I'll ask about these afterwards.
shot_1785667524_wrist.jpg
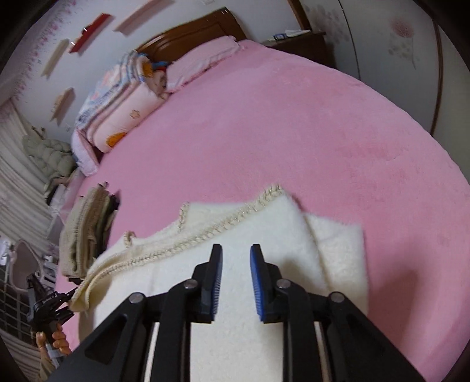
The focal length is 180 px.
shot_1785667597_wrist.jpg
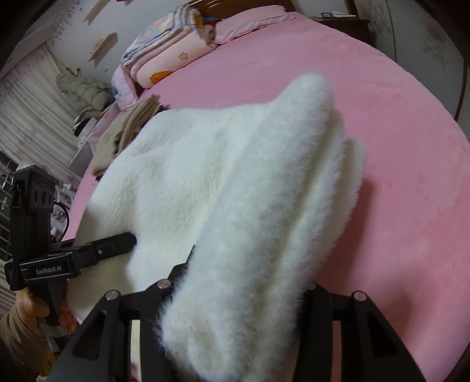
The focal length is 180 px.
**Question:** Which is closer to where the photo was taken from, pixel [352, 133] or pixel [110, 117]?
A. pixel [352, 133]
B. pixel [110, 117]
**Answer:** A.

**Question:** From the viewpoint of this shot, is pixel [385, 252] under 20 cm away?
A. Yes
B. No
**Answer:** A.

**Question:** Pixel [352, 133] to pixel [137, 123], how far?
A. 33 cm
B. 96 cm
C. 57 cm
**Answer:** C.

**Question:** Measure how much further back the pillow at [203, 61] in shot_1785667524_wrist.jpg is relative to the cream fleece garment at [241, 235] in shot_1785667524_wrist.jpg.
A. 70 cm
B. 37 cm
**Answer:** A.

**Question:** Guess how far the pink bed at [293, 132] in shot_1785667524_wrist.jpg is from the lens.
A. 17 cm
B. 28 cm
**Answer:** B.

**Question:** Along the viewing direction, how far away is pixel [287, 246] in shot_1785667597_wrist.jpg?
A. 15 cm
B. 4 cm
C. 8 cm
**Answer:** C.

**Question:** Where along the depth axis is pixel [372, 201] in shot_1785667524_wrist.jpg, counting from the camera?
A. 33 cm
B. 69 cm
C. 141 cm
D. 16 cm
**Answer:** D.

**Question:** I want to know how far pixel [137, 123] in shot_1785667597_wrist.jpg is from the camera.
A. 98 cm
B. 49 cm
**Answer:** B.

